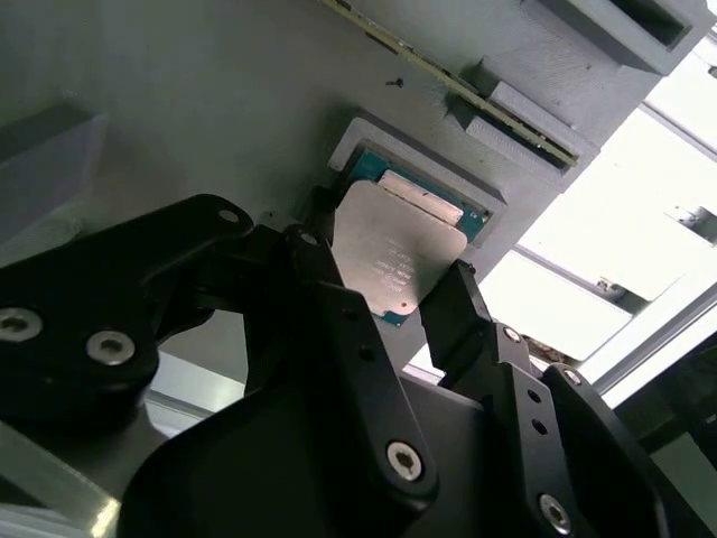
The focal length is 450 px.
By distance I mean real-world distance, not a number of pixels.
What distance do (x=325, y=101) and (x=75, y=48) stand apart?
0.075m

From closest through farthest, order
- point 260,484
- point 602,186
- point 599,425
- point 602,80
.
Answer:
point 260,484, point 599,425, point 602,80, point 602,186

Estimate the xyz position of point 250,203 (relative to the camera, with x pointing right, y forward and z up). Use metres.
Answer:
(-0.037, 0.156, 0.022)

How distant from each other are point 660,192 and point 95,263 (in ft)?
0.584

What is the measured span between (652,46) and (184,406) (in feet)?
0.774

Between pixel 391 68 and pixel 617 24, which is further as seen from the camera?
pixel 391 68

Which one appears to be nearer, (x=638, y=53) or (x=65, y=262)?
(x=65, y=262)

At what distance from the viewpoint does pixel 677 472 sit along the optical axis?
1.413m

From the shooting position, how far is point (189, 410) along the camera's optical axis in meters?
0.229

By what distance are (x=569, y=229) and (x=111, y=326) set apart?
0.156 m

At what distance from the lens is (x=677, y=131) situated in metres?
0.148

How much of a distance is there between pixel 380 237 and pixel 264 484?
3.70 inches

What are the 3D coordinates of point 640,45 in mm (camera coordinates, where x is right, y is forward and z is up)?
(68, 105, 53)

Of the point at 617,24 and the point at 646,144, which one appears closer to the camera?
the point at 617,24

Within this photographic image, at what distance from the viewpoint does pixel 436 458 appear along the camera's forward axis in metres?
0.076

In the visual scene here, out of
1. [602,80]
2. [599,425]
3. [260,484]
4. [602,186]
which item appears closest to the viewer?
[260,484]

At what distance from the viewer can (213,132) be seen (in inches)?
5.61

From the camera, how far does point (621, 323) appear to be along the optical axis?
0.624 feet

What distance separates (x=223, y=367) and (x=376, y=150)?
125 millimetres

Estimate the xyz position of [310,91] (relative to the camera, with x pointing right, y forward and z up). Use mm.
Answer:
(-14, 135, 53)

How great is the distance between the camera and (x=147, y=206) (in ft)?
0.515

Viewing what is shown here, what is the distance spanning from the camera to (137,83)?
0.135 meters

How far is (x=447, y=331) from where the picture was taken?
140 mm
